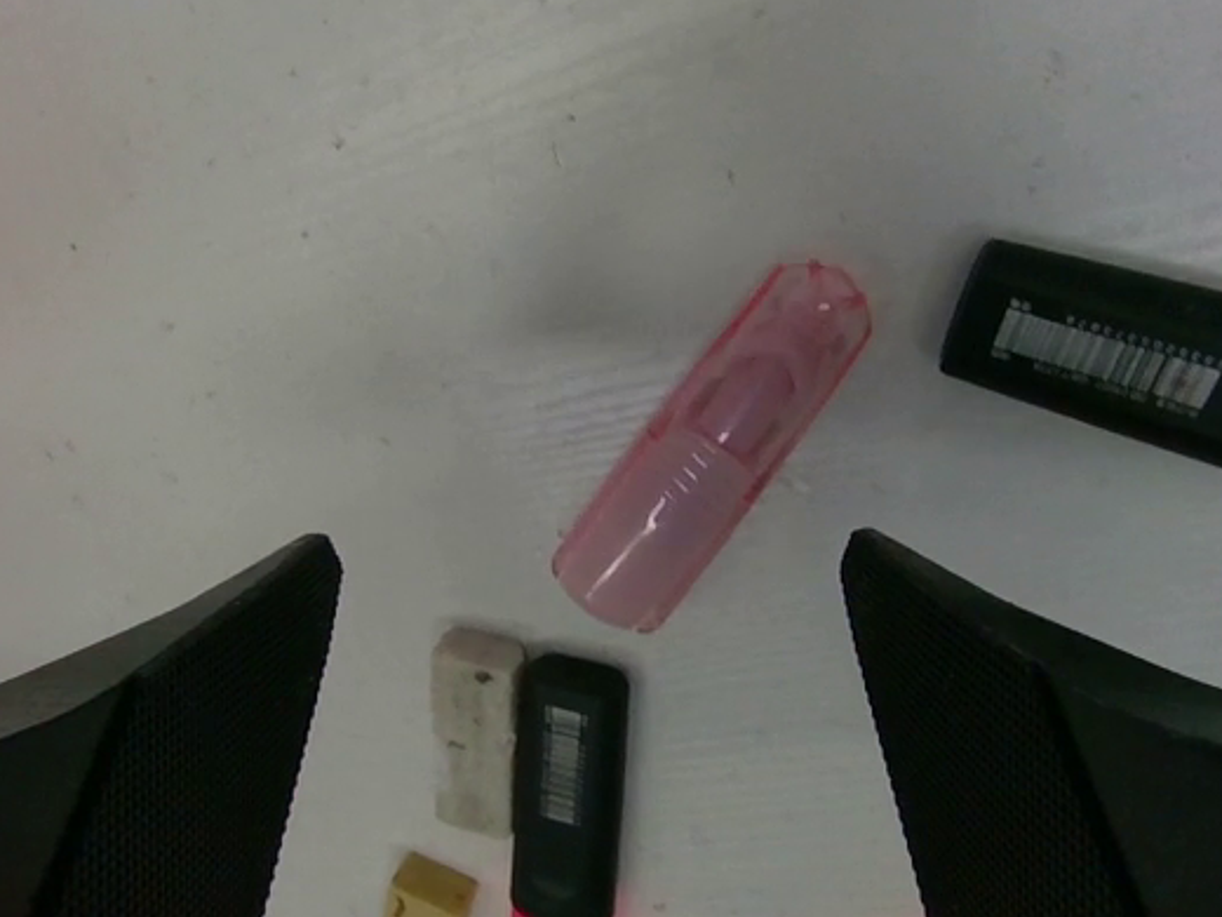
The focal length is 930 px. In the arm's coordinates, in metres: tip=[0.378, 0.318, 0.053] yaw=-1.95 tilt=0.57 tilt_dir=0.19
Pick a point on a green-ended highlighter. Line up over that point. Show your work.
Green-ended highlighter: pixel (1145, 363)
Going straight down, the gripper lands at: (640, 468)
Offset right in the picture ≈ 0.080 m
Offset up in the picture ≈ 0.029 m
Picture right, in the arm's axes = (cos(yaw), sin(yaw)) = (cos(-1.95), sin(-1.95)) = (-0.370, -0.929)
Picture up, in the arm's axes = (-sin(yaw), cos(yaw)) = (0.929, -0.370)
Move = offset right × picture right + offset up × picture up = 0.080 × (-0.370, -0.929) + 0.029 × (0.929, -0.370) = (-0.003, -0.085) m
Goal = tip + move = (0.378, 0.318) + (-0.003, -0.085) = (0.375, 0.233) m
Distance to move = √((-0.003)² + (-0.085)²) = 0.085 m
Lined up before the move (within 0.02 m)? 0.085 ≥ 0.02, so no
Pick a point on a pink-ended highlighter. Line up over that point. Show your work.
Pink-ended highlighter: pixel (567, 817)
Going straight down, the gripper lands at: (640, 468)
Offset right in the picture ≈ -0.016 m
Offset up in the picture ≈ -0.093 m
Picture right, in the arm's axes = (cos(yaw), sin(yaw)) = (cos(-1.95), sin(-1.95)) = (-0.370, -0.929)
Picture up, in the arm's axes = (-sin(yaw), cos(yaw)) = (0.929, -0.370)
Move = offset right × picture right + offset up × picture up = -0.016 × (-0.370, -0.929) + (-0.093) × (0.929, -0.370) = (-0.080, 0.049) m
Goal = tip + move = (0.378, 0.318) + (-0.080, 0.049) = (0.298, 0.367) m
Distance to move = √((-0.080)² + 0.049²) = 0.094 m
Lined up before the move (within 0.02 m)? 0.094 ≥ 0.02, so no
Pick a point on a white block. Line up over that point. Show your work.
White block: pixel (473, 727)
Going straight down, the gripper lands at: (640, 468)
Offset right in the picture ≈ -0.040 m
Offset up in the picture ≈ -0.075 m
Picture right, in the arm's axes = (cos(yaw), sin(yaw)) = (cos(-1.95), sin(-1.95)) = (-0.370, -0.929)
Picture up, in the arm's axes = (-sin(yaw), cos(yaw)) = (0.929, -0.370)
Move = offset right × picture right + offset up × picture up = -0.040 × (-0.370, -0.929) + (-0.075) × (0.929, -0.370) = (-0.055, 0.065) m
Goal = tip + move = (0.378, 0.318) + (-0.055, 0.065) = (0.323, 0.383) m
Distance to move = √((-0.055)² + 0.065²) = 0.085 m
Lined up before the move (within 0.02 m)? 0.085 ≥ 0.02, so no
